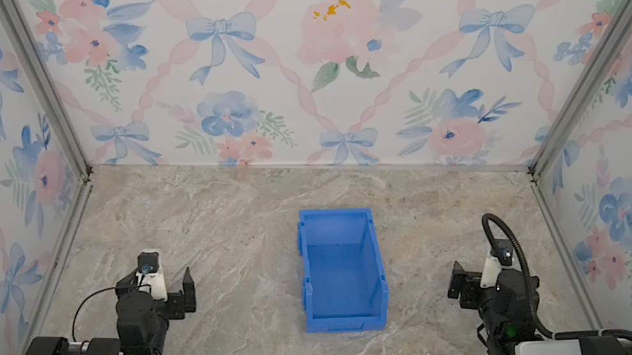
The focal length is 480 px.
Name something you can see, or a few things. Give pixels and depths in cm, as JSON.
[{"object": "blue plastic bin", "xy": [344, 280], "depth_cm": 101.4}]
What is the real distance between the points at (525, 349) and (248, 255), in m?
0.578
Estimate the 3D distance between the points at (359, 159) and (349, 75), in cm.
26.1
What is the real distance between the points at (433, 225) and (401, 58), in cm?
38.4
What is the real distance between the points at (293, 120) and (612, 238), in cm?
73.7
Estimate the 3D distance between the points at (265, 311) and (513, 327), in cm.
46.2
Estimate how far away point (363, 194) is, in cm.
117.2
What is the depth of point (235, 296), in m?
0.996
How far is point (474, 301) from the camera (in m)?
0.872
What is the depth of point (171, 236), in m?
1.095
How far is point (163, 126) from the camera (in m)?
1.164
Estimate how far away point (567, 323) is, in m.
0.961
